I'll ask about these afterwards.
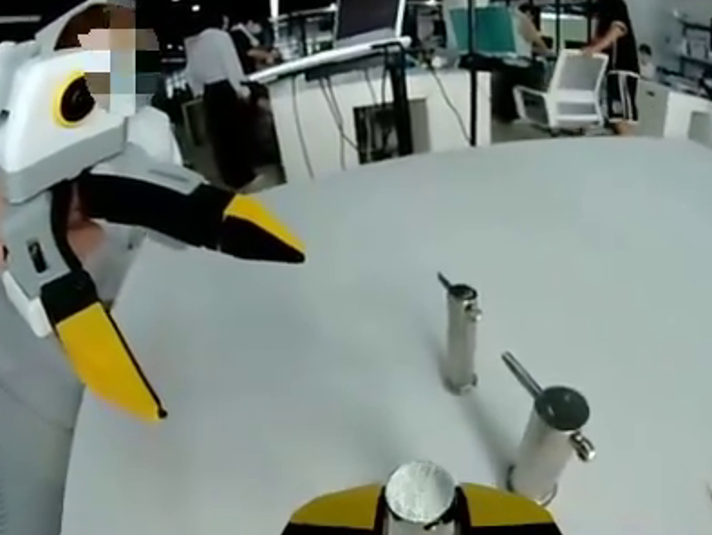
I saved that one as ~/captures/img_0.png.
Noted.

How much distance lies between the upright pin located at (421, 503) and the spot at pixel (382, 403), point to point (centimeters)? 10.5 cm
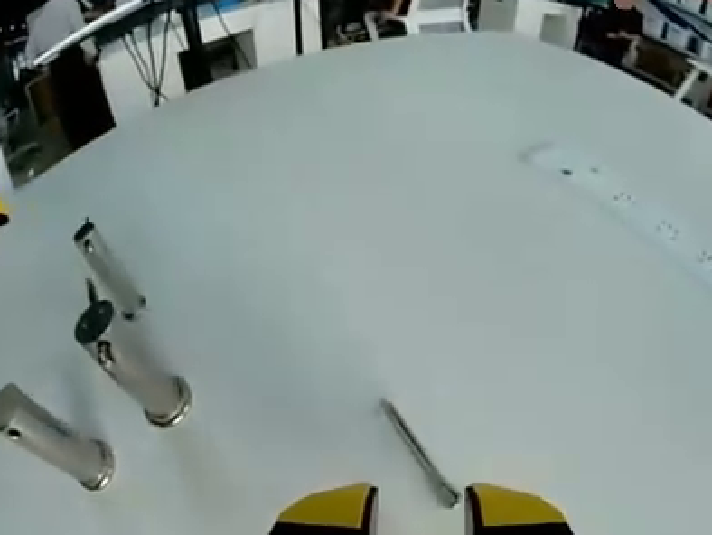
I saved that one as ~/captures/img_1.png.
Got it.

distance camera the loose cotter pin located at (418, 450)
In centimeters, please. 13.8 cm
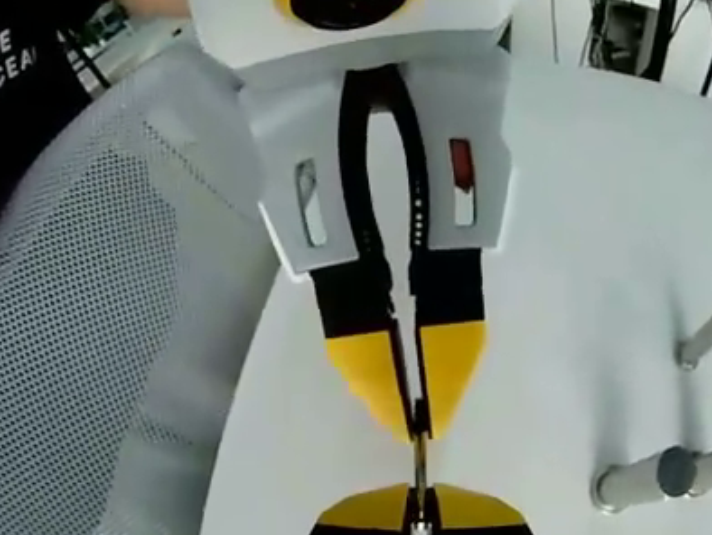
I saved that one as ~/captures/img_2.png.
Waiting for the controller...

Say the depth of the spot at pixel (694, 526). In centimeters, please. 10.2 cm
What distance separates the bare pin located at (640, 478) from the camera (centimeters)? 9.7 cm
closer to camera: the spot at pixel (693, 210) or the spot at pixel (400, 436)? the spot at pixel (400, 436)
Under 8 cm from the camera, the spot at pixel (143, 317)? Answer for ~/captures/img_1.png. no
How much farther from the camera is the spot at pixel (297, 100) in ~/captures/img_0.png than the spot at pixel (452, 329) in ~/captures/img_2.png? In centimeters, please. 170.7 cm
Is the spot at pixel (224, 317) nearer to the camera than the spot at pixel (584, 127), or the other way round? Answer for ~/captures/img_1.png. the spot at pixel (224, 317)
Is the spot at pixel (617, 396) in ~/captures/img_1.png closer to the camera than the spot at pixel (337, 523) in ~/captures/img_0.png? no
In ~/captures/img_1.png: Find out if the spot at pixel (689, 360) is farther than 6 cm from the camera yes
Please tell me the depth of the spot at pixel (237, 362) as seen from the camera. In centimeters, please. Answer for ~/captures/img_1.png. 17.4 cm
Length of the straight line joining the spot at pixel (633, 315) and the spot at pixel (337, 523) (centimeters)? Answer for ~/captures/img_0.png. 24.3 cm
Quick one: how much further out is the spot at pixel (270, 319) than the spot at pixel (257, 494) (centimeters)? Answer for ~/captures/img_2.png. 6.7 cm
